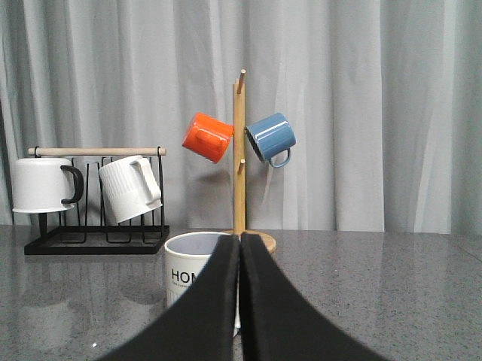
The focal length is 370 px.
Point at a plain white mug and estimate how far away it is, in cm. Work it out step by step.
Location: (129, 184)
Endpoints: (120, 159), (140, 214)
Size in the image = √((140 - 120)² + (214 - 159)²) = 59 px
Real size ≈ 9.8 cm
Depth = focal length · real size / size in the image = 370 · 9.8 / 59 = 61.5 cm
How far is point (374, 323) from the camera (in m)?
0.421
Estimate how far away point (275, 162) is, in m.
0.718
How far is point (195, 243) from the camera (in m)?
0.435
